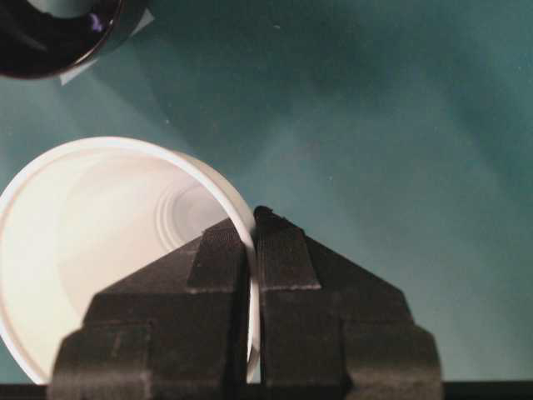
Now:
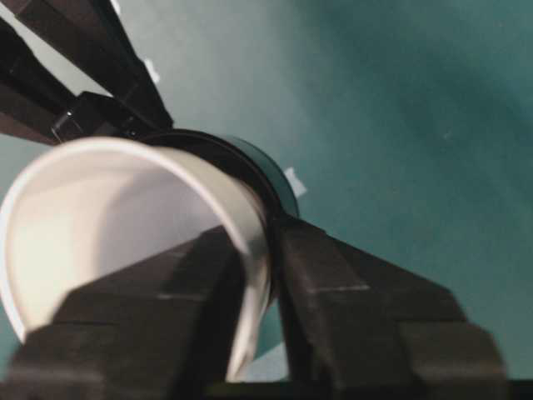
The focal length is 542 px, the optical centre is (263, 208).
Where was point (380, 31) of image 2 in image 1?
out of view
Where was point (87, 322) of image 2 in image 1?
on the gripper
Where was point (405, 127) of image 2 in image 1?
out of view
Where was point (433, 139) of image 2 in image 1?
out of view
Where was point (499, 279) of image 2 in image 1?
[397, 150]
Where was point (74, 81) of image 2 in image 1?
out of view
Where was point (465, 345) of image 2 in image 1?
on the gripper
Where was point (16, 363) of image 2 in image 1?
on the gripper
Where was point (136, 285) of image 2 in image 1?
on the gripper
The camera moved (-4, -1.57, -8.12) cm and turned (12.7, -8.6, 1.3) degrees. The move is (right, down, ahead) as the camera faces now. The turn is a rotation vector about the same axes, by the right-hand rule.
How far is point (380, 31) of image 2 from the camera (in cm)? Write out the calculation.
Same point in image 1: out of view, so can't triangulate
Depth ≈ 33.0 cm
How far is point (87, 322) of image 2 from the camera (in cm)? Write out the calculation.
Same point in image 1: it moves with the camera, so can't triangulate
Depth ≈ 8.6 cm
